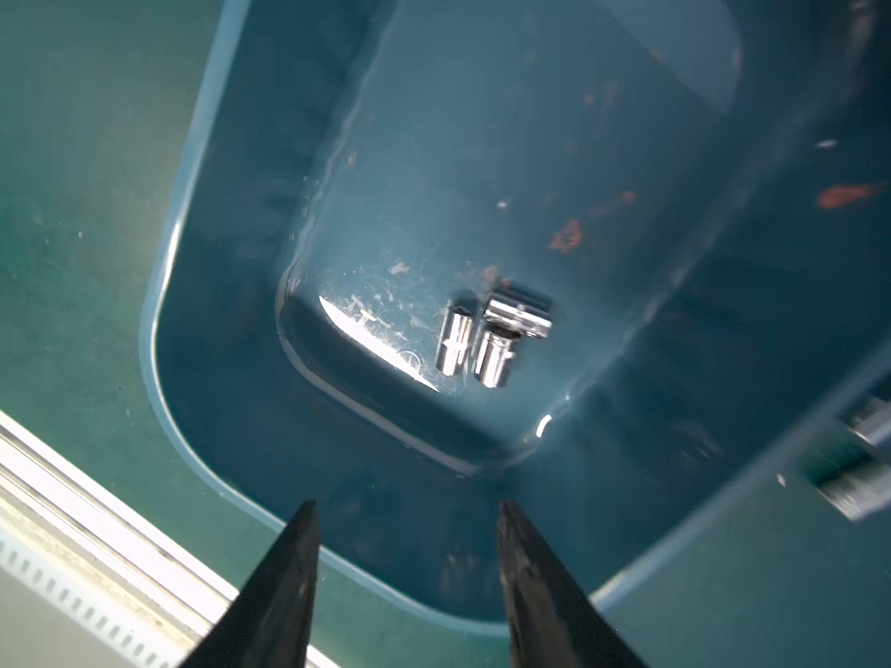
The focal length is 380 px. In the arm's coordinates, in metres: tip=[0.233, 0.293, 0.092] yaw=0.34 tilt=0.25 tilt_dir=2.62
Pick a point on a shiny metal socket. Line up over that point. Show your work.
Shiny metal socket: pixel (453, 344)
Spot straight below the gripper: (429, 389)
Gap right in the picture ≈ 0.010 m
Gap up in the picture ≈ 0.023 m
Picture right, in the arm's axes = (cos(yaw), sin(yaw)) = (cos(0.34), sin(0.34)) = (0.943, 0.333)
Picture up, in the arm's axes = (-sin(yaw), cos(yaw)) = (-0.333, 0.943)
Move = gap right * picture right + gap up * picture up = 0.010 * (0.943, 0.333) + 0.023 * (-0.333, 0.943) = (0.002, 0.025) m
Target = tip + move = (0.233, 0.293) + (0.002, 0.025) = (0.235, 0.318) m
Length of the move = sqrt(0.002^2 + 0.025^2) = 0.025 m
Lined up before the move (within 0.02 m)? 0.025 >= 0.02, so no
